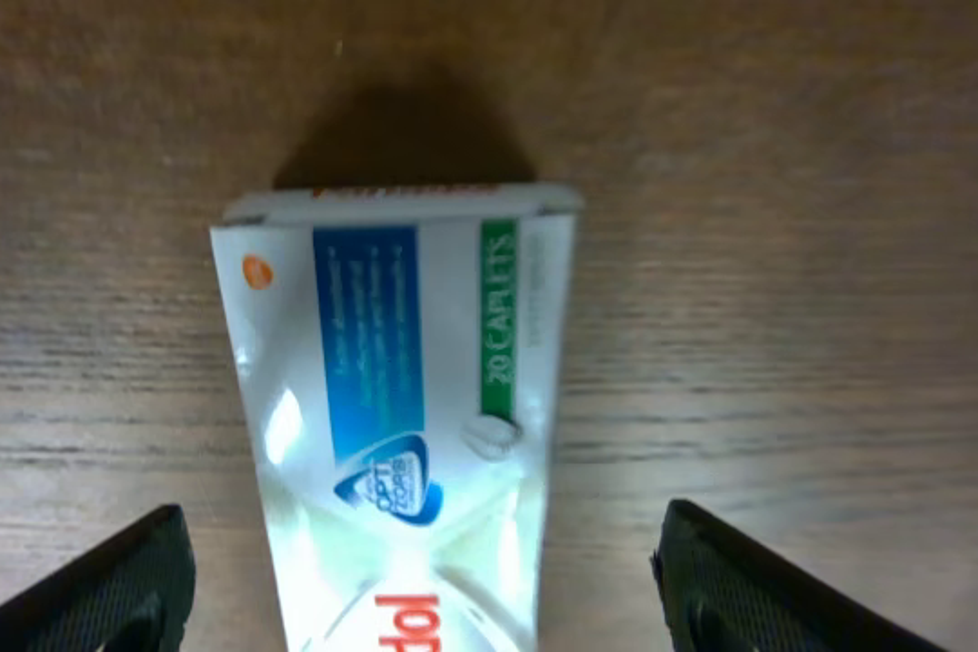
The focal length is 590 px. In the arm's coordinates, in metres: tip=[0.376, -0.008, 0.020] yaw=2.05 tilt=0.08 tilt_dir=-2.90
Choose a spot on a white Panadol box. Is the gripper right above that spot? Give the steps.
White Panadol box: pixel (395, 283)
Spot straight below the gripper: (424, 520)
Error right in the image: about -0.004 m
Error up in the image: about 0.043 m
Image right, in the arm's axes = (cos(yaw), sin(yaw)) = (cos(2.05), sin(2.05)) = (-0.461, 0.887)
Image up, in the arm's axes = (-sin(yaw), cos(yaw)) = (-0.887, -0.461)
Move = error right * image right + error up * image up = -0.004 * (-0.461, 0.887) + 0.043 * (-0.887, -0.461) = (-0.036, -0.023) m
New position = tip + move = (0.376, -0.008) + (-0.036, -0.023) = (0.340, -0.031) m
Distance to move = sqrt((-0.036)^2 + (-0.023)^2) = 0.043 m
Lined up (within 0.02 m)? 0.043 >= 0.02, so no
